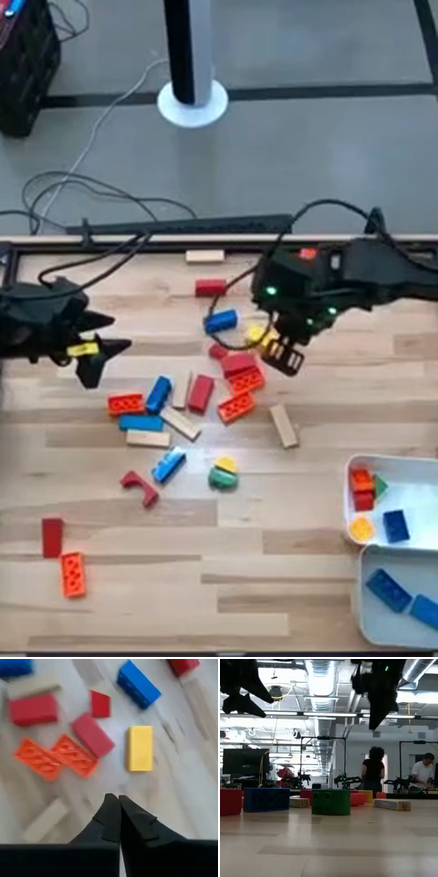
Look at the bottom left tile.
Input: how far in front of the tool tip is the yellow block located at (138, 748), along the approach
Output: 16.2 cm
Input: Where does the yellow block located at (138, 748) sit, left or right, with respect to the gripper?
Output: right
